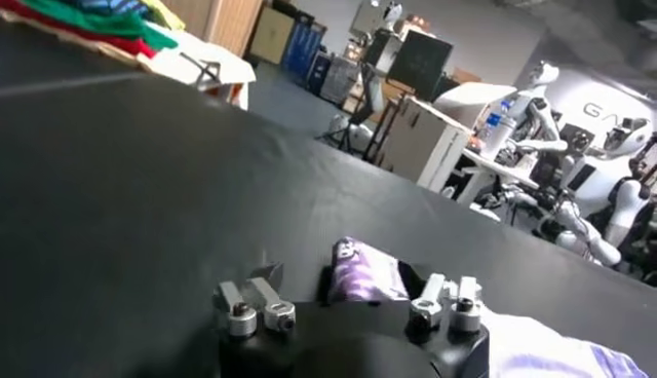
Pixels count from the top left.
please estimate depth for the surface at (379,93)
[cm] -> about 379.8cm
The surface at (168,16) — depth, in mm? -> about 678mm
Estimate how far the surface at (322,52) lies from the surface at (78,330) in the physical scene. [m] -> about 6.676m
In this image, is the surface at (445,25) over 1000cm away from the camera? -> no
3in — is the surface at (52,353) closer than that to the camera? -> no
